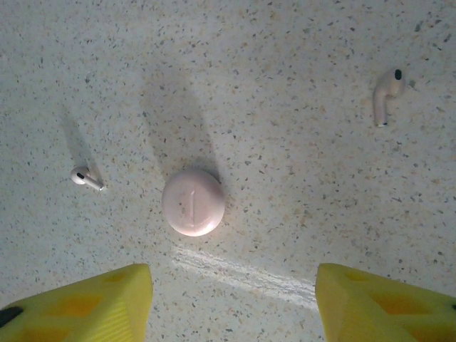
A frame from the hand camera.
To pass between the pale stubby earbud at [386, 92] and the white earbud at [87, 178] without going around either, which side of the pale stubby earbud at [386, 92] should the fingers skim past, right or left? left
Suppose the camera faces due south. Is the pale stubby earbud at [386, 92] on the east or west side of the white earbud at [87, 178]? west
